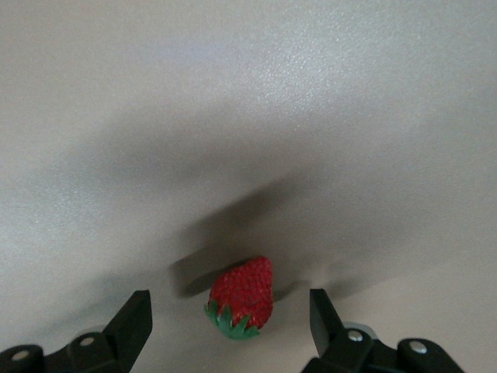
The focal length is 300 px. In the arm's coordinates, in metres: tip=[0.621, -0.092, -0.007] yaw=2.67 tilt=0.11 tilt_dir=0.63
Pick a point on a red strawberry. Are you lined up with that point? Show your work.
Red strawberry: pixel (238, 307)
Spot straight below the gripper: (230, 297)
Offset right in the picture ≈ 0.007 m
Offset up in the picture ≈ 0.010 m (as if seen from straight overhead; perspective puts the point's pixel below the landing spot)
Picture right, in the arm's axes = (cos(yaw), sin(yaw)) = (cos(2.67), sin(2.67)) = (-0.891, 0.454)
Picture up, in the arm's axes = (-sin(yaw), cos(yaw)) = (-0.454, -0.891)
Move = offset right × picture right + offset up × picture up = 0.007 × (-0.891, 0.454) + 0.010 × (-0.454, -0.891) = (-0.011, -0.006) m
New position = tip + move = (0.621, -0.092) + (-0.011, -0.006) = (0.610, -0.098) m
Length of the move = √((-0.011)² + (-0.006)²) = 0.013 m
Lined up (within 0.02 m)? 0.013 < 0.02, so yes
